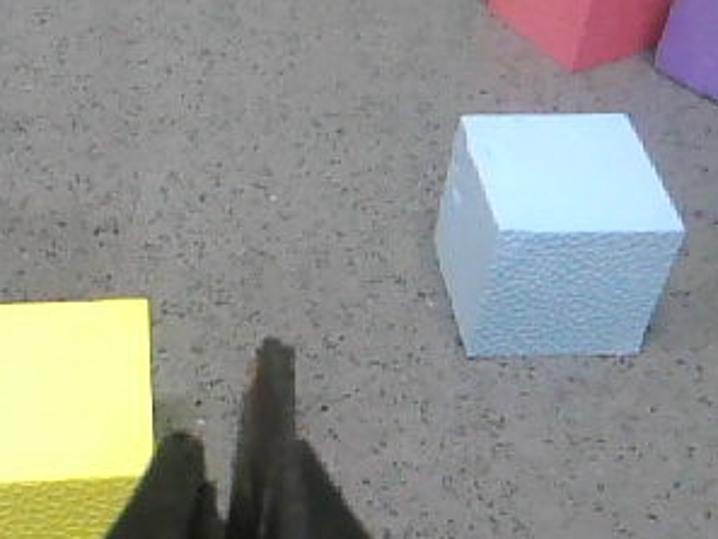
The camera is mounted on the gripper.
Prompt: Kindly provide the distance between the spot at x=537, y=513 and the spot at x=305, y=421. [cm]
Response: 7.7 cm

Prompt: Which of these two is further from the camera: the spot at x=537, y=513, the spot at x=349, y=267?
Response: The spot at x=349, y=267

Prompt: How much distance lies between the spot at x=687, y=194 and the spot at x=10, y=37, point to point, in cm?
Response: 30.1 cm

Prompt: How much distance separates the camera from the spot at x=10, y=37, in cm?
Response: 52.7 cm

